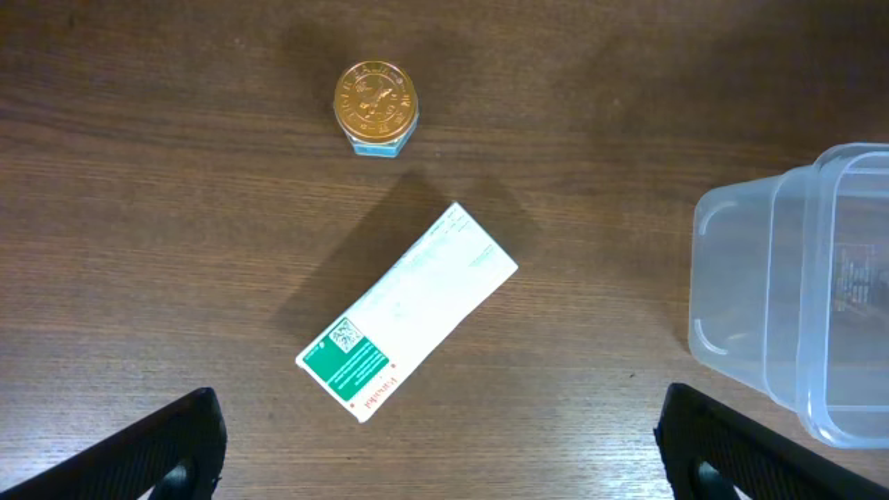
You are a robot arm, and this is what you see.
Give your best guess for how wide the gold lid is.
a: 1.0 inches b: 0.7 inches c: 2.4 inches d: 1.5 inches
d
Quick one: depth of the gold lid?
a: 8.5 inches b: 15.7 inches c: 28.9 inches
a
